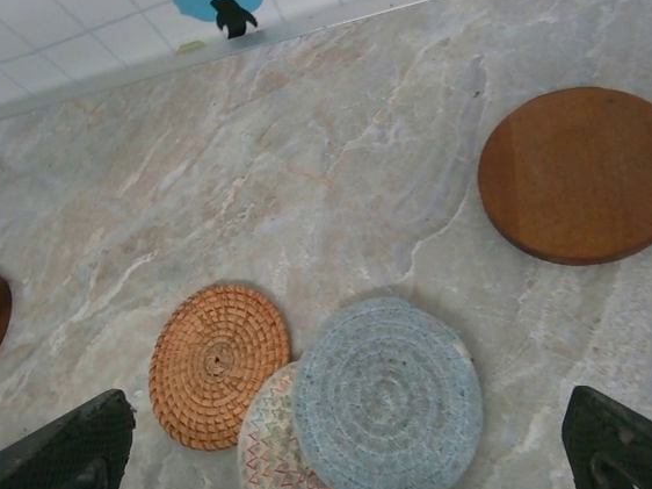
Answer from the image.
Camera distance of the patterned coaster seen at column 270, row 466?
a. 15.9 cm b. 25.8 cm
b
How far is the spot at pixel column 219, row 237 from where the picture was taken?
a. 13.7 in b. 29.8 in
a
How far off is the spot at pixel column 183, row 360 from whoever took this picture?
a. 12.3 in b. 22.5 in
a
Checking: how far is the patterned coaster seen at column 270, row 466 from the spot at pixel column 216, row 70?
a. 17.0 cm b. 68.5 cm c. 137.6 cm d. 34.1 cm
d
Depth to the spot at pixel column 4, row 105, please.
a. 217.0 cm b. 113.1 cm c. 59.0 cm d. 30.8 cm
c
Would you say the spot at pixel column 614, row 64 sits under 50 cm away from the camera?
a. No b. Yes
b
